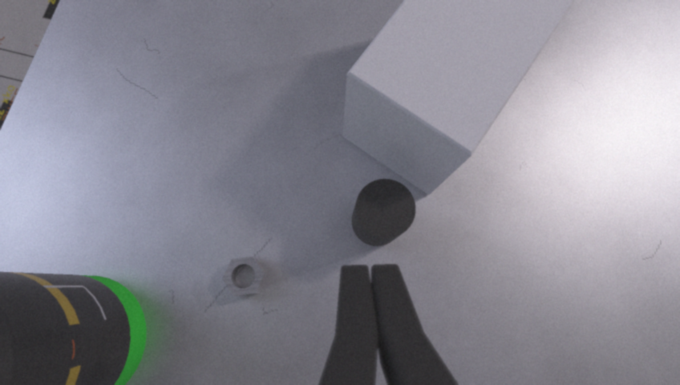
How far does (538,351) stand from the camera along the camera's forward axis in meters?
0.185

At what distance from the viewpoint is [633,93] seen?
21.3 cm

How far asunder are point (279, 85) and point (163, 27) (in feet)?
0.229

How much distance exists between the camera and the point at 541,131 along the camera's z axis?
208 mm

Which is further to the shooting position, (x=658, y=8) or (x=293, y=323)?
(x=658, y=8)

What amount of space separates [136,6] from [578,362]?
278mm

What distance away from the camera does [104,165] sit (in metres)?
0.200

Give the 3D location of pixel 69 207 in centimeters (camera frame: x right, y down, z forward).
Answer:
(-12.8, 0.7, 19.5)

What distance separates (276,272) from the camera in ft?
0.624

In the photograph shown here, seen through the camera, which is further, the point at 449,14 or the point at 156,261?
the point at 156,261

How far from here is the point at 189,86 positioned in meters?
0.210

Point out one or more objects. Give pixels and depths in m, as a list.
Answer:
- box (442, 80): 0.143 m
- cylinder (382, 212): 0.162 m

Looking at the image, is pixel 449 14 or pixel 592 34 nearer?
pixel 449 14

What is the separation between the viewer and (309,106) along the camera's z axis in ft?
0.684

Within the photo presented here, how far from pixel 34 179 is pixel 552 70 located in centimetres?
26.4

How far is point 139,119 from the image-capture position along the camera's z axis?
0.673 feet

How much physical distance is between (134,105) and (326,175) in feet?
0.338

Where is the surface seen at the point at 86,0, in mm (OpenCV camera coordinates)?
(-135, -102, 219)
